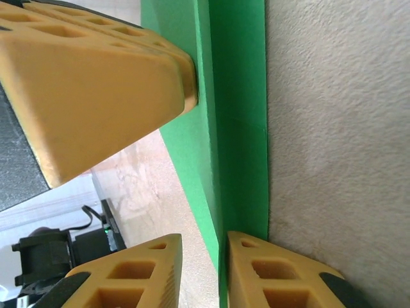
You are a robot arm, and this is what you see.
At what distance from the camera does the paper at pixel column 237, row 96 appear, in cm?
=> About 7.8 cm.
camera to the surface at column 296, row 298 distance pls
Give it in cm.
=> About 6.0 cm.
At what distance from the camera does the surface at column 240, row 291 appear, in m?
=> About 0.063 m.
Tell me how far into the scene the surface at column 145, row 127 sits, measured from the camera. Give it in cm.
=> About 6.6 cm.
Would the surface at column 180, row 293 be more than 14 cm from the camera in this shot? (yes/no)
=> Yes.
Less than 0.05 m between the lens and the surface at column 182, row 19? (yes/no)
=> No.
